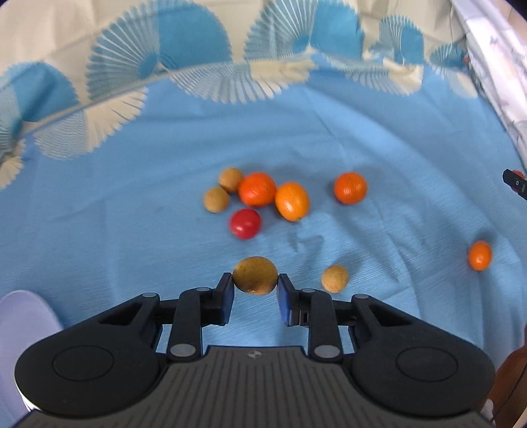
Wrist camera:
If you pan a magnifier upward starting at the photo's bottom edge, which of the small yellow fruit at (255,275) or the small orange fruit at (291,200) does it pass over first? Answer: The small yellow fruit
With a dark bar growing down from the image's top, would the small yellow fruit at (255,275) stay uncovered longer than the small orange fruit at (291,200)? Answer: Yes
